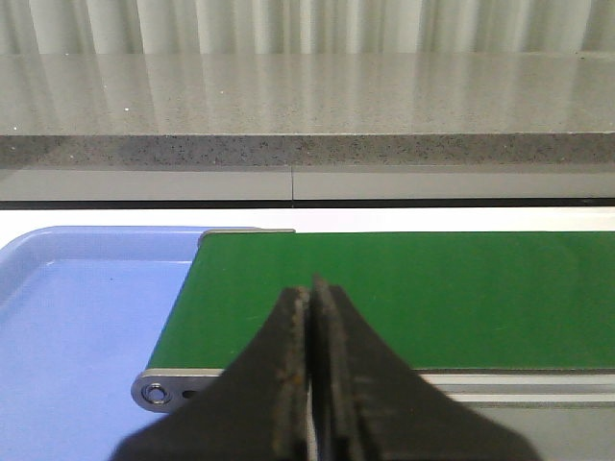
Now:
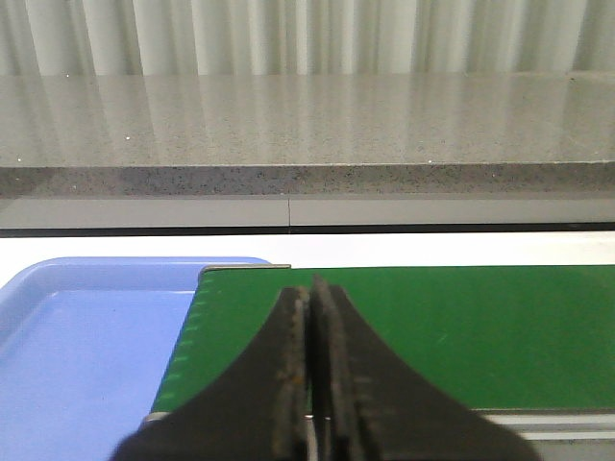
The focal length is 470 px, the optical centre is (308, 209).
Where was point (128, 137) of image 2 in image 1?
[127, 109]
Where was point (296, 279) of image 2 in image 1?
[299, 244]
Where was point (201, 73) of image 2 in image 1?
[203, 52]
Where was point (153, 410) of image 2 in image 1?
[147, 369]
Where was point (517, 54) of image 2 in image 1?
[526, 33]
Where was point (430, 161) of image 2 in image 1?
[438, 131]
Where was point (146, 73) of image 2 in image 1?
[147, 52]
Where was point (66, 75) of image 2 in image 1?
[66, 53]
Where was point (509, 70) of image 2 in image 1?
[518, 50]
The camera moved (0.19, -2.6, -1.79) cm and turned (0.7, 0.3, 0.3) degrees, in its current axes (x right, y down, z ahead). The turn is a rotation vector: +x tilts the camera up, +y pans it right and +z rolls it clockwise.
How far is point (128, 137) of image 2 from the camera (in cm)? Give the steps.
Match in image 1: (127, 109)
Lens distortion: small
Without the rotation = (127, 109) rotated by (-0.7, -0.3, -0.3) degrees = (124, 116)
Disparity in y = 116 - 137 = -21 px
Pixels from centre = 116 - 209 = -93 px
Depth = (focal length * move down - pixels from centre * move ahead) / disparity = (470 * (-2.6) - (-93) * (-1.79)) / (-21) = (-1222 - 166.47) / (-21) = -1388.47 / (-21) = 66.1 cm
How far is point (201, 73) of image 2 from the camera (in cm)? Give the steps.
Match in image 1: (203, 52)
Lens distortion: small
Without the rotation = (203, 52) rotated by (-0.7, -0.3, -0.3) degrees = (200, 59)
Disparity in y = 59 - 73 = -14 px
Pixels from centre = 59 - 209 = -150 px
Depth = (focal length * move down - pixels from centre * move ahead) / disparity = (470 * (-2.6) - (-150) * (-1.79)) / (-14) = (-1222 - 268.5) / (-14) = -1490.5 / (-14) = 106.5 cm
